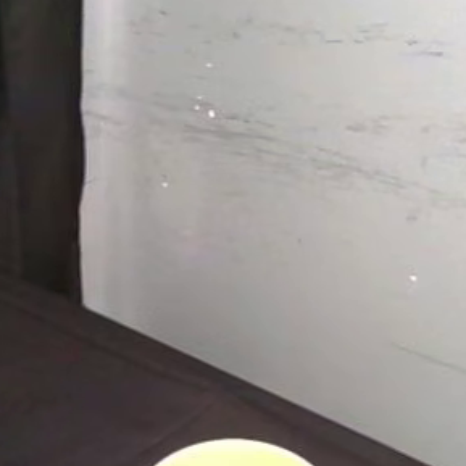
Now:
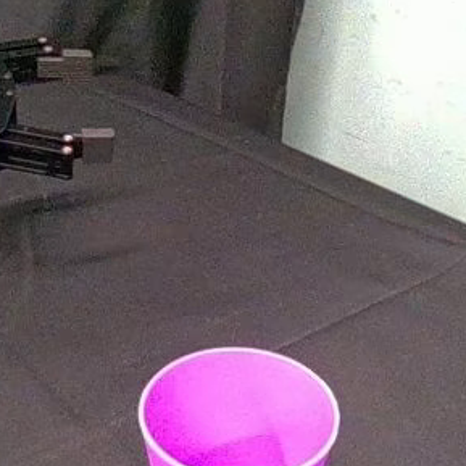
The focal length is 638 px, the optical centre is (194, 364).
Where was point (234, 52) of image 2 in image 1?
[30, 213]
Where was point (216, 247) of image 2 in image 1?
[9, 413]
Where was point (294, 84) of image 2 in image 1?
[90, 232]
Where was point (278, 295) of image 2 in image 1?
[60, 455]
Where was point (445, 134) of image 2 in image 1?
[215, 275]
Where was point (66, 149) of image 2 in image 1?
out of view
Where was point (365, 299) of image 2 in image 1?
[132, 449]
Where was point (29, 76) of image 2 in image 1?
out of view
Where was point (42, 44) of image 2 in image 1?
out of view
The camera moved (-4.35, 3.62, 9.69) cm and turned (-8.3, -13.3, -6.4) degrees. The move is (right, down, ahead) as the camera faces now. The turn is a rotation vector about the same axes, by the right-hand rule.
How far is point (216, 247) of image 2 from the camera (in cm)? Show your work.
In image 1: (9, 413)
Lens distortion: small
Without the rotation = (9, 413) rotated by (8.3, 13.3, 6.4) degrees = (163, 308)
Shift in y = 308 - 247 = 61 px
Pixels from centre = 308 - 364 = -56 px
Depth = (focal length × move down - pixels from centre × move ahead) / shift = (638 × 3.62 - (-56) × 9.69) / 61 = (2309.56 - (-542.64)) / 61 = 2852.2 / 61 = 46.8 cm
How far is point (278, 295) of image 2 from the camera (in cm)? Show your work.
In image 1: (60, 455)
Lens distortion: small
Without the rotation = (60, 455) rotated by (8.3, 13.3, 6.4) degrees = (207, 354)
Shift in x = 207 - 278 = -71 px
Pixels from centre = 207 - 194 = 13 px
Depth = (focal length × move right - pixels from centre × move ahead) / shift = (638 × (-4.35) - 13 × 9.69) / (-71) = (-2775.3 - 125.97) / (-71) = -2901.27 / (-71) = 40.9 cm
